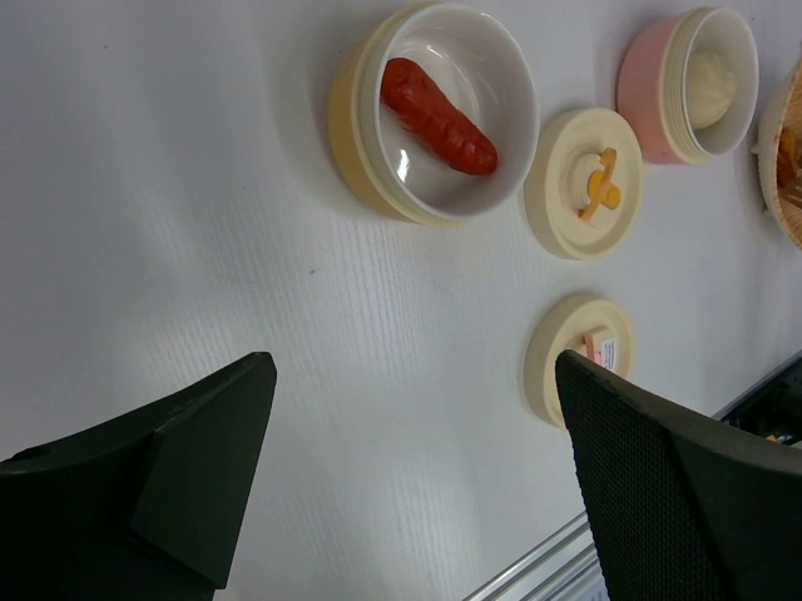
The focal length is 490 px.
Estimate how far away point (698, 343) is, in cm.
52.7
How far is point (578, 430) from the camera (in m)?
0.130
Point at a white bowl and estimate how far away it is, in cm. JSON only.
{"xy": [458, 43], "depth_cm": 27.6}
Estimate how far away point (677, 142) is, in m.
0.371
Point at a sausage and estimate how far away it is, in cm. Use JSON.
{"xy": [414, 97], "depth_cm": 24.3}
